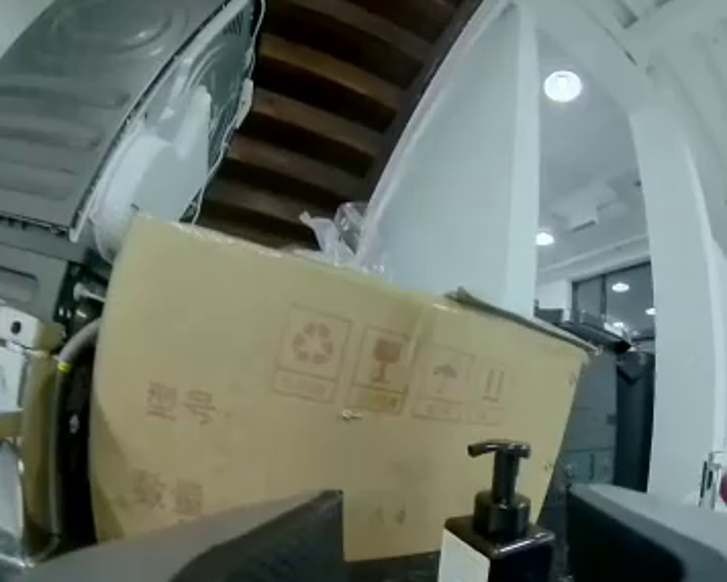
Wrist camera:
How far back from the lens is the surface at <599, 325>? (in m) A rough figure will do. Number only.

0.76

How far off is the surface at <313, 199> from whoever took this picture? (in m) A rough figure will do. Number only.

1.96

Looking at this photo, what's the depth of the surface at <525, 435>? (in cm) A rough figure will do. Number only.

29

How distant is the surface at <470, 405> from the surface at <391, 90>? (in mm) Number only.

1710

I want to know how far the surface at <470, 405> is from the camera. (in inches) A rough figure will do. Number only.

11

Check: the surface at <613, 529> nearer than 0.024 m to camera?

No

